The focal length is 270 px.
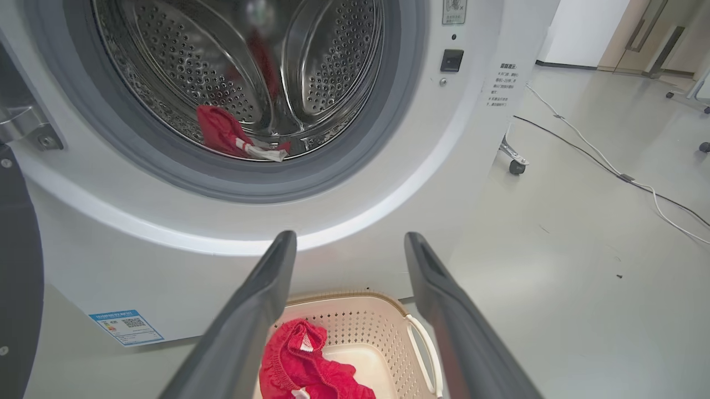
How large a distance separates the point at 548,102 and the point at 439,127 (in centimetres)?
175.3

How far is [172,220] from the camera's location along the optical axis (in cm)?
30.3

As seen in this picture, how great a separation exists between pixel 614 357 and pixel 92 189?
0.82 metres

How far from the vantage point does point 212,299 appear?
378 mm

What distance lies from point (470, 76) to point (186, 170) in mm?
302

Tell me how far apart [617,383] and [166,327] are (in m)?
0.74

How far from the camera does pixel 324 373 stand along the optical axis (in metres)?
0.35

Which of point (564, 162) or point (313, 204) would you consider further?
point (564, 162)

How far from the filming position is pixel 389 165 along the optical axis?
0.32 m

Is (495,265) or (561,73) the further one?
(561,73)

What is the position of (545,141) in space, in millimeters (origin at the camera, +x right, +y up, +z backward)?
(838, 244, -1180)

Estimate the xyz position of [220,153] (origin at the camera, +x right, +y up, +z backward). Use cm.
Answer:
(-16.3, 5.2, -32.9)

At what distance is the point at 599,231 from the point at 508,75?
0.76 meters

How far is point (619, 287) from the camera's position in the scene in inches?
23.64

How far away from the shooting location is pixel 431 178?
1.076 ft

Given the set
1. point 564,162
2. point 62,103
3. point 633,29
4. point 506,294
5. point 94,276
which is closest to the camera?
point 62,103

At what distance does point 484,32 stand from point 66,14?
331 mm

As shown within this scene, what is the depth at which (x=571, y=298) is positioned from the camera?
0.57 metres

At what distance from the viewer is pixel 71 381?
0.39m

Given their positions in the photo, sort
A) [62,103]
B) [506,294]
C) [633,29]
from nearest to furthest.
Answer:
[62,103] → [506,294] → [633,29]

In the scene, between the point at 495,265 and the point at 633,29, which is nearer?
the point at 495,265

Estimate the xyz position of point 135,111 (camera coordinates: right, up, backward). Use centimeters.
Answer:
(-21.1, 8.2, -25.4)

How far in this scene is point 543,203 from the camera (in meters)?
0.84
